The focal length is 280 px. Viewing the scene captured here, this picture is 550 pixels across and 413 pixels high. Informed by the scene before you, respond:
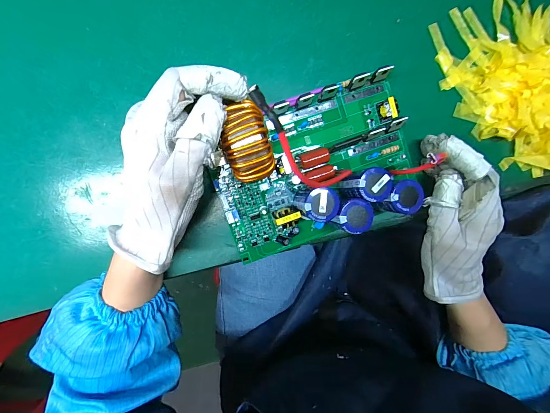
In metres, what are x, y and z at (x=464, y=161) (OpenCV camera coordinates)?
(0.165, -0.039, 0.248)

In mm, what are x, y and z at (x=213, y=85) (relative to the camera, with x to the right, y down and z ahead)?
(-40, -79, 184)

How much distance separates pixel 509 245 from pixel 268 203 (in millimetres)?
259

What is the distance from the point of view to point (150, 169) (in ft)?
0.575

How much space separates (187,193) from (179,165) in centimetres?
1.8

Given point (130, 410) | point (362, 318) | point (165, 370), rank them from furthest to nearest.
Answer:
point (362, 318) > point (165, 370) > point (130, 410)

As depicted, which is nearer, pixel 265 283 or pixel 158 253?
pixel 158 253

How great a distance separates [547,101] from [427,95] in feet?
0.392

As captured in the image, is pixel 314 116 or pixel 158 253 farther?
pixel 314 116

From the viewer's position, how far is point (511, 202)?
329 mm

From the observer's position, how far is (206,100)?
0.186m

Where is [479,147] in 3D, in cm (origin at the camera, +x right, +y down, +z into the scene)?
(22.7, -6.5, 31.6)

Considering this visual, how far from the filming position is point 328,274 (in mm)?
402

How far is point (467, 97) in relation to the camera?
12.13 inches

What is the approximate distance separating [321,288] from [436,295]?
152 mm

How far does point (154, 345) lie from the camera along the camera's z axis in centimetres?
23.5

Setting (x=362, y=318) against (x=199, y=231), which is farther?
(x=362, y=318)

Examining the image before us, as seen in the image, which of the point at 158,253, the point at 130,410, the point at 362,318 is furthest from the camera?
the point at 362,318

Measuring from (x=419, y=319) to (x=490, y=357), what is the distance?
7.8cm

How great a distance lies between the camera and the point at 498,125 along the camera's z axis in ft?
1.009

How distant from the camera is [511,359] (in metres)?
0.287

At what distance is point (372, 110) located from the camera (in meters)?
0.286

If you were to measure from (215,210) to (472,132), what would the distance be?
291 mm
